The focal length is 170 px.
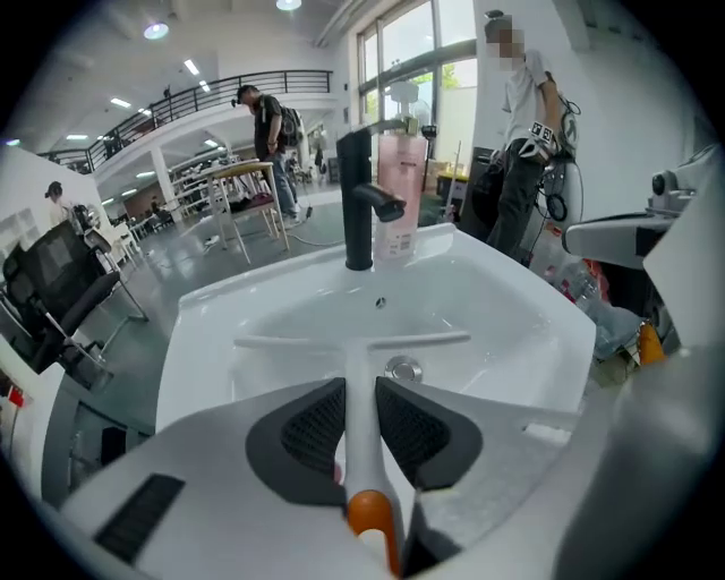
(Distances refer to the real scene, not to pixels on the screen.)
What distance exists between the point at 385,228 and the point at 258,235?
1845 millimetres

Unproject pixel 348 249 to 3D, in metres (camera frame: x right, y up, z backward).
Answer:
(-0.020, 0.062, -0.253)

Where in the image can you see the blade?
(351, 337)

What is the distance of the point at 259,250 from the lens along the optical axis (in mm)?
1375

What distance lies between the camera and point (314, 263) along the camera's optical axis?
0.280m

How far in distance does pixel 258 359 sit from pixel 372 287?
17.6 cm

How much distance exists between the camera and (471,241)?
354 millimetres

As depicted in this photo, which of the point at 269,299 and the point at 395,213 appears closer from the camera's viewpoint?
the point at 395,213

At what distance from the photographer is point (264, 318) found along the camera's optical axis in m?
0.203

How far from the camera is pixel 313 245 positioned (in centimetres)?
140.3

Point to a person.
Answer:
(522, 148)

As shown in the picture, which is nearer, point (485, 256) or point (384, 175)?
point (384, 175)

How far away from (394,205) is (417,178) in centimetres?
12.4

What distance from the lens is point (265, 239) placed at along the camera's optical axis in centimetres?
153.0

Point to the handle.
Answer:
(360,419)

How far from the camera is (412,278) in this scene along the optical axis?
281mm

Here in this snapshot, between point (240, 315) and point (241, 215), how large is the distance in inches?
46.07

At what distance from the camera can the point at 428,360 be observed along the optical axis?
0.872 ft

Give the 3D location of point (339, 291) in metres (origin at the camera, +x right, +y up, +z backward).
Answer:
(-0.032, -0.001, -0.242)

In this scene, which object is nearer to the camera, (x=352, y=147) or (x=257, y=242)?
(x=352, y=147)
